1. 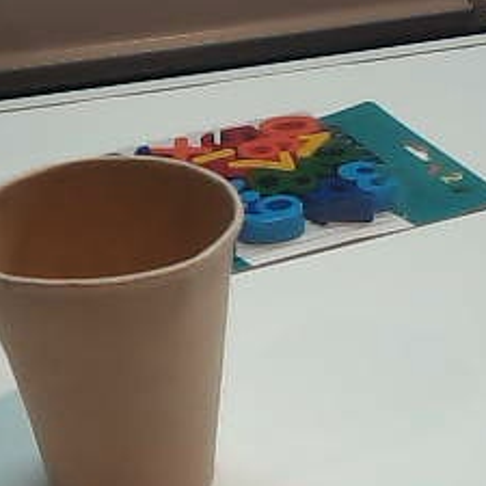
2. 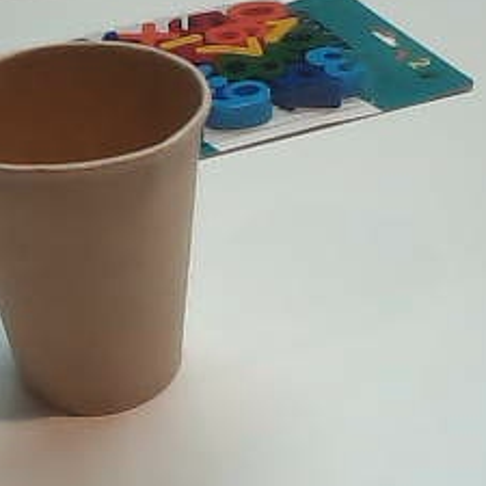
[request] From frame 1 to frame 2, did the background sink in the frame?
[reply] no
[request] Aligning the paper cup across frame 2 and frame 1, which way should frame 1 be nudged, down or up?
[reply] up
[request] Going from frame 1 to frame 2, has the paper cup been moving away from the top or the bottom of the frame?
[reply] the bottom
